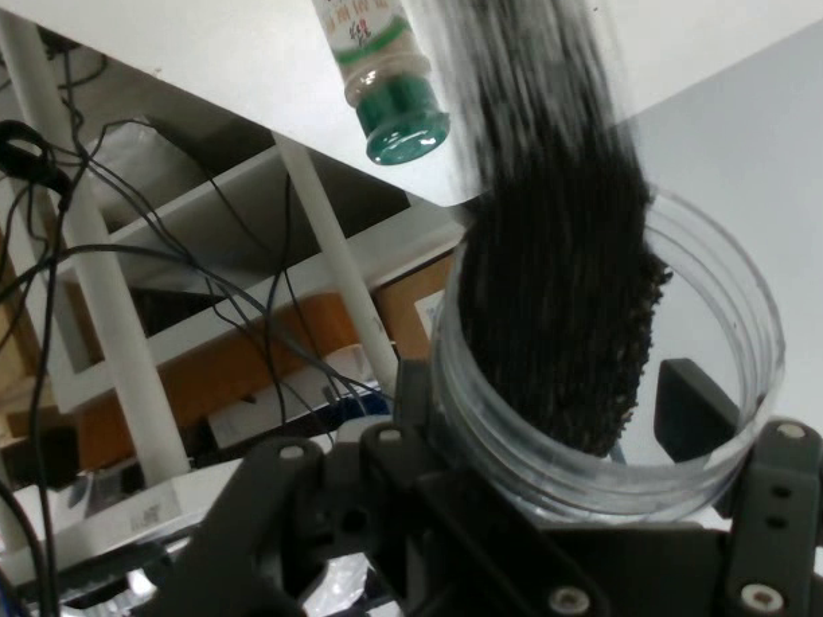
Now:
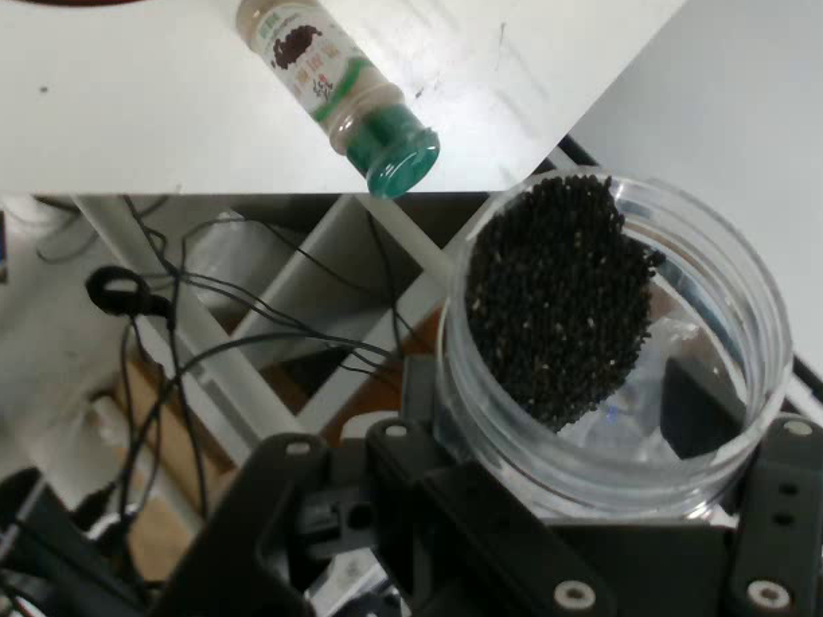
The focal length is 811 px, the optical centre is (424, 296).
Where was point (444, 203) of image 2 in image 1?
[362, 196]
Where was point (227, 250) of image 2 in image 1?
[127, 156]
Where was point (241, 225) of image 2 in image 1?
[150, 137]
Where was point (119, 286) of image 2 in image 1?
[25, 147]
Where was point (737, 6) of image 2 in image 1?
[692, 125]
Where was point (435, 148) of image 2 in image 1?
[445, 134]
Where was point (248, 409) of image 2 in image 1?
[104, 319]
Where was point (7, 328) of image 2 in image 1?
out of view
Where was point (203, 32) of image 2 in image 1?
out of view
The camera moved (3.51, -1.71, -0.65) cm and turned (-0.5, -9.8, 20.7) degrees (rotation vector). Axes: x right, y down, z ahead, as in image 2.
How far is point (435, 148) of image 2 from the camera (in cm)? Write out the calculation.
In image 1: (445, 134)
Lens distortion: small
With the camera's turn undone = (445, 134) rotated by (0.5, 9.8, -20.7) degrees = (521, 103)
Shift in x = 521 − 435 = 86 px
Pixels from centre = 521 − 424 = 97 px
Depth = (focal length × move right − pixels from centre × move ahead) ÷ shift = (811 × 3.51 − 97 × (-0.65)) ÷ 86 = (2846.61 − (-63.05)) ÷ 86 = 2909.66 ÷ 86 = 33.8 cm
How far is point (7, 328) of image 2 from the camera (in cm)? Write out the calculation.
In image 1: out of view, so can't triangulate
Depth ≈ 133.0 cm
